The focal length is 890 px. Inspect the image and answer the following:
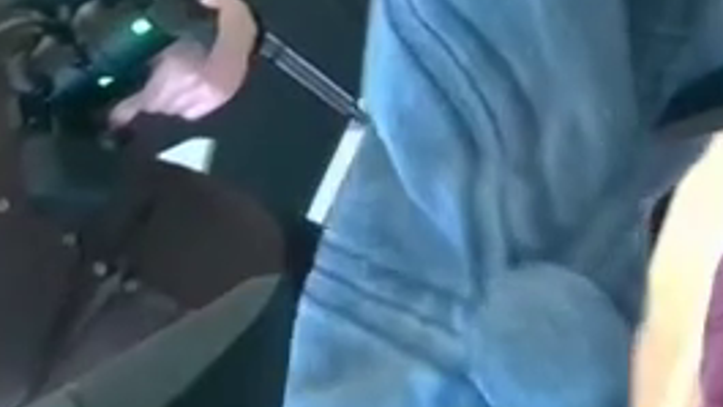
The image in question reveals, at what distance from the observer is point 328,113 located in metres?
2.667

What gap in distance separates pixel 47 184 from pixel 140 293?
0.184 meters

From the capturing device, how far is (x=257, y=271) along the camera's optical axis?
0.865 metres

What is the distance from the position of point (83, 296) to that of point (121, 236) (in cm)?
6.1

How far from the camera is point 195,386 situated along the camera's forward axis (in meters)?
0.079

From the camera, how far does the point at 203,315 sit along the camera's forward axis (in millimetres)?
97

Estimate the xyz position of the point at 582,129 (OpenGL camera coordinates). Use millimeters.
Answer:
(29, 10, -116)

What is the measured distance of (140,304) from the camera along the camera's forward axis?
2.483ft

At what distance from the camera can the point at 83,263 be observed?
0.722 metres

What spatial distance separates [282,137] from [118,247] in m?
1.838

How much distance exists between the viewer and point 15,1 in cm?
58.0

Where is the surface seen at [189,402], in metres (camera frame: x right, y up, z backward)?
(-0.015, -0.017, -0.078)

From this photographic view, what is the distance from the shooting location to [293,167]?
102.37 inches

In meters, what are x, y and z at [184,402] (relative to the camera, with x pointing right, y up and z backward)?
(-0.015, -0.017, -0.077)

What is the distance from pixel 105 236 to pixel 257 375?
2.229 ft

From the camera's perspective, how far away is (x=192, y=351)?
0.088 meters
